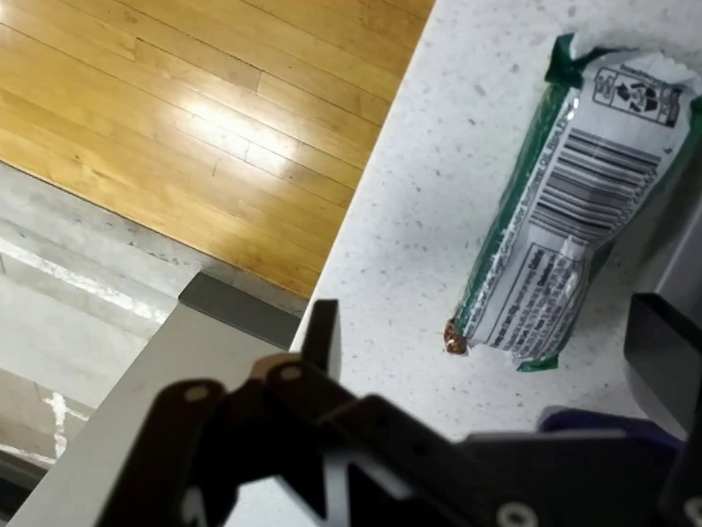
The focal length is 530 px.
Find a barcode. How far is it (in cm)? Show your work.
Pixel: (601, 170)
Opposite edges: (573, 240), (616, 142)
Apparent span = sqrt((616 - 573)^2 + (240 - 142)^2) = 107 px
True span ≈ 3.0 cm
Depth = focal length * true span / apparent span = 530 * 3.0 / 107 = 14.9 cm
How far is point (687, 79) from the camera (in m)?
0.134
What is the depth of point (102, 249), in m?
1.549
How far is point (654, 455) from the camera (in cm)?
8.9
